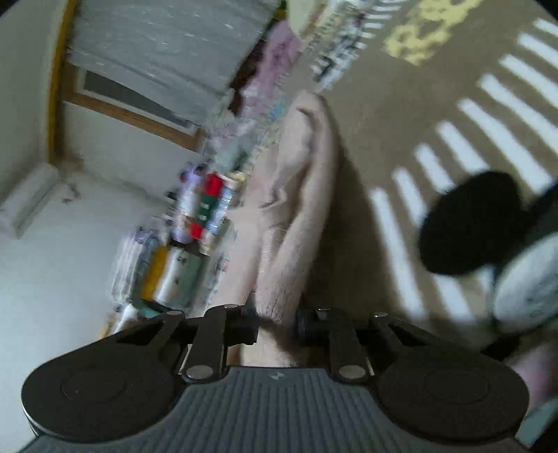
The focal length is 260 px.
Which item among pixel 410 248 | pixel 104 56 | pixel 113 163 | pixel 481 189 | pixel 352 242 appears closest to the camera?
pixel 481 189

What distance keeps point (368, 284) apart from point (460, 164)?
0.302ft

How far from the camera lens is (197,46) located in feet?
4.496

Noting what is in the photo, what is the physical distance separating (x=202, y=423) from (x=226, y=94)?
186.4cm

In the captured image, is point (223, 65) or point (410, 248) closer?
point (410, 248)

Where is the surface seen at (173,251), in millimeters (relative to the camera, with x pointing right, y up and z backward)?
(-316, -50, -755)

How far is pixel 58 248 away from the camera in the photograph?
1.603 meters

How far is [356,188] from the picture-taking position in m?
0.204

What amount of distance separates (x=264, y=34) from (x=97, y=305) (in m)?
2.277

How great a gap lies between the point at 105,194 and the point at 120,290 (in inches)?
79.49

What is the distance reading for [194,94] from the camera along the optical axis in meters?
1.633

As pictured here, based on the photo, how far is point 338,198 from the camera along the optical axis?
224 mm

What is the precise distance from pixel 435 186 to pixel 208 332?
13.7 cm

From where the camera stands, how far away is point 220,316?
8.8 cm

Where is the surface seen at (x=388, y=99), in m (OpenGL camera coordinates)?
(0.102, 0.123, -0.195)

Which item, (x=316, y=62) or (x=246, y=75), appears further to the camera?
(x=246, y=75)

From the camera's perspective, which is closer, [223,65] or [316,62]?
[316,62]

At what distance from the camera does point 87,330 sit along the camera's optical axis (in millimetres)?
1437

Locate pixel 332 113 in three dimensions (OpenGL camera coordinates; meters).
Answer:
(0.075, 0.161, -0.311)

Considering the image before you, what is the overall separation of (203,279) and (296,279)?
2.069 ft

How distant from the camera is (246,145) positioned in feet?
3.452

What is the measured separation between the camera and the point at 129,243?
701 millimetres

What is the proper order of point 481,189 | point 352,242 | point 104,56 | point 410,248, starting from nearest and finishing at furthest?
point 481,189 → point 410,248 → point 352,242 → point 104,56
